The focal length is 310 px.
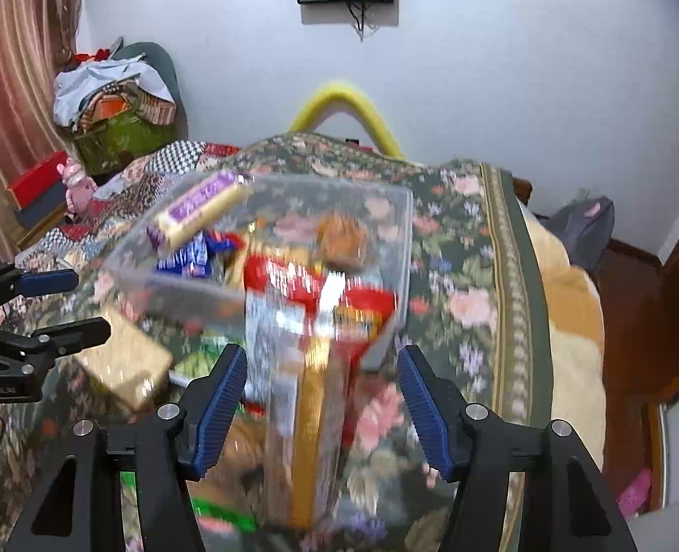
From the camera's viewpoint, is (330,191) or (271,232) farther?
(271,232)

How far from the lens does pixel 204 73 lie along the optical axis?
122.4cm

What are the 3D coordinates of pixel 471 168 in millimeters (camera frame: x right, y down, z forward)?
(242, -193, 501)

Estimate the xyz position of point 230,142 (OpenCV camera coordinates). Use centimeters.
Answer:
(-59.0, -73.8, 150.2)

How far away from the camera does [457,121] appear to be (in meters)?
1.172

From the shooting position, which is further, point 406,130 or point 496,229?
point 406,130

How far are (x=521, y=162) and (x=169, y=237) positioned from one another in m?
1.487

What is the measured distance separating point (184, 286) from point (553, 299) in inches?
14.24

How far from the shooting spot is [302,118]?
131.7 centimetres

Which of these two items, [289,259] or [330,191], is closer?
[289,259]

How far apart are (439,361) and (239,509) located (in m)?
0.193

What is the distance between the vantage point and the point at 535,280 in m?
0.303

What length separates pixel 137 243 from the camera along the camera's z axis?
247 millimetres

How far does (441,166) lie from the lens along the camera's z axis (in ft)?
1.722

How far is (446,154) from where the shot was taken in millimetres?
1302

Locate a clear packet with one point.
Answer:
(314, 410)

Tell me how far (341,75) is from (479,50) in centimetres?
61.8

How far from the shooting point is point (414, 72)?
1069mm
